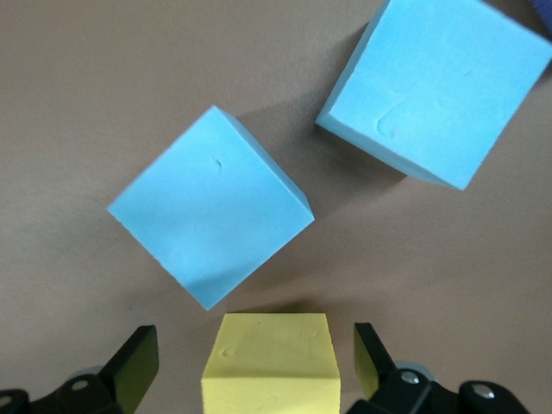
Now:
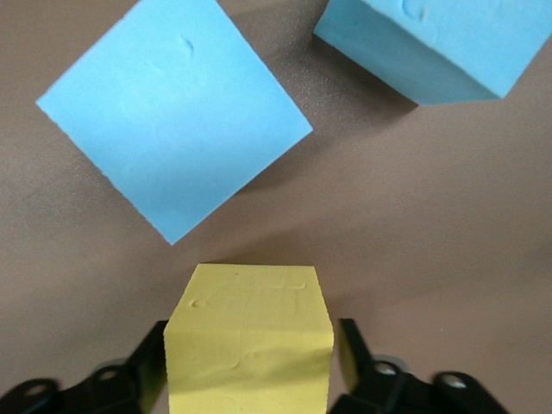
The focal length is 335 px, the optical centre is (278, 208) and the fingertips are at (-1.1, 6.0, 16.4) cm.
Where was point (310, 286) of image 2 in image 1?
[321, 334]
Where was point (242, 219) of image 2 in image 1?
[262, 275]
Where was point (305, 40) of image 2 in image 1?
[309, 128]
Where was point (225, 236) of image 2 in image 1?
[248, 289]
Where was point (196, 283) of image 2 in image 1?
[224, 333]
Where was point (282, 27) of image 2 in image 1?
[289, 119]
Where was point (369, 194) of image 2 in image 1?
[370, 250]
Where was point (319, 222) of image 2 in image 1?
[327, 275]
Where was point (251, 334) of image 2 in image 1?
[272, 379]
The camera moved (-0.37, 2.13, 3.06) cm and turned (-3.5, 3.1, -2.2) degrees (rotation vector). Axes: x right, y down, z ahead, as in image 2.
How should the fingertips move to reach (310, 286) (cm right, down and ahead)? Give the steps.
Match in image 1: (321, 334)
Lens distortion: small
With the camera's turn undone = (321, 334) rotated by (3.5, -3.1, 2.2) degrees = (298, 312)
Parallax in y = 312 - 286 = 26 px
Pixels from centre = 312 - 208 = 104 px
Depth = (focal length * move down - pixels from centre * move ahead) / parallax = (335 * 2.13 - 104 * 3.06) / 26 = (713.55 - 318.24) / 26 = 395.31 / 26 = 15.2 cm
Right of the camera = (x - centre x) * depth / focal length = (310 - 278) * 15.2 / 335 = 1.5 cm
Down from the camera = (y - centre y) * depth / focal length = (286 - 208) * 15.2 / 335 = 3.5 cm
Offset = (right, down, depth) - fingertips = (1.5, 3.5, 15.2) - (-1.1, 6.0, 16.4) = (2.6, -2.5, -1.2) cm
Would closing now pinch that exact spot? no
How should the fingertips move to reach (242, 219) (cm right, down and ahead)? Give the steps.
Match in image 1: (262, 275)
Lens distortion: small
With the camera's turn undone = (262, 275) rotated by (3.5, -3.1, 2.2) degrees = (242, 253)
Parallax in y = 253 - 219 = 34 px
Pixels from centre = 253 - 208 = 45 px
Depth = (focal length * move down - pixels from centre * move ahead) / parallax = (335 * 2.13 - 45 * 3.06) / 34 = (713.55 - 137.7) / 34 = 575.85 / 34 = 16.9 cm
Right of the camera = (x - centre x) * depth / focal length = (242 - 278) * 16.9 / 335 = -1.8 cm
Down from the camera = (y - centre y) * depth / focal length = (219 - 208) * 16.9 / 335 = 0.6 cm
Offset = (right, down, depth) - fingertips = (-1.8, 0.6, 16.9) - (-1.1, 6.0, 16.4) = (-0.7, -5.4, 0.5) cm
Would closing now pinch that exact spot? no
